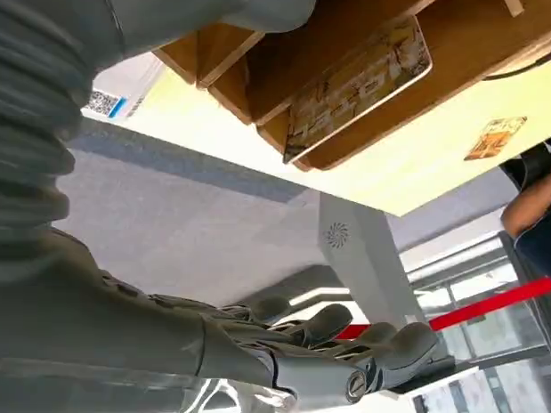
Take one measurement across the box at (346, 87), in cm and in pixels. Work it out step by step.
Real size: about 5.5 cm
Edge pixels: (289, 126), (423, 37)
Apparent size = sqrt((423 - 289)^2 + (126 - 37)^2) = 161 px
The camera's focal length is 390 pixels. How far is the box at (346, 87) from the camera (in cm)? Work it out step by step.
Depth = focal length * real size / apparent size = 390 * 5.5 / 161 = 13.3 cm
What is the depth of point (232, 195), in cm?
188.5
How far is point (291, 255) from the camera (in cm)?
270.9
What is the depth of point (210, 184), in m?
1.770
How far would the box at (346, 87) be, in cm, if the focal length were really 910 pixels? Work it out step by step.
Depth = focal length * real size / apparent size = 910 * 5.5 / 161 = 31.1 cm
